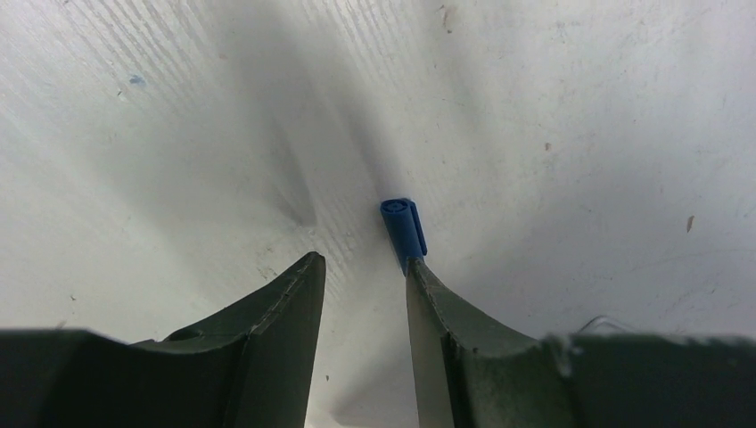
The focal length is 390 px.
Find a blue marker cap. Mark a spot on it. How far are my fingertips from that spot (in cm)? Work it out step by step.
Where the fingertips would meet: pixel (362, 262), depth ≈ 14.9 cm
Blue marker cap: pixel (398, 209), depth ≈ 15.7 cm
Forward = object depth - fingertip depth = 15.7 - 14.9 = 0.8 cm
Right of the fingertips ≈ 1.4 cm
Down from the fingertips ≈ -2.1 cm
Distance = sqrt(forward^2 + right^2 + down^2) = sqrt(0.8^2 + 1.4^2 + (-2.1)^2) = 2.6 cm
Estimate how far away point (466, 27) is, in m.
0.13
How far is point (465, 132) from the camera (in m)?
0.15
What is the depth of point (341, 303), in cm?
18.6
